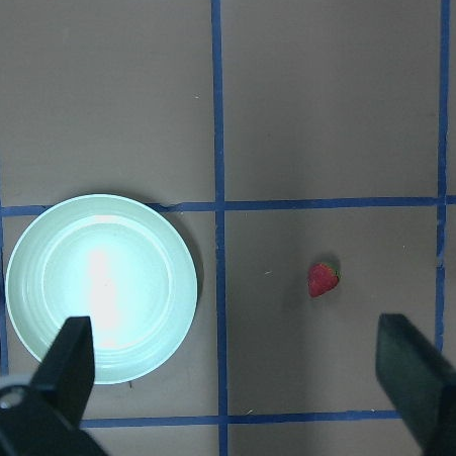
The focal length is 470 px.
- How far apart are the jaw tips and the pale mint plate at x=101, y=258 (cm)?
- 36.5 cm
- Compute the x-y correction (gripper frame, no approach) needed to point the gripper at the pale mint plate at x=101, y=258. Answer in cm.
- left by 12.5 cm and down by 8.2 cm
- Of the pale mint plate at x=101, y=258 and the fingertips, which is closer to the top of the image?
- the pale mint plate at x=101, y=258
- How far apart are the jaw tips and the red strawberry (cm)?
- 35.7 cm
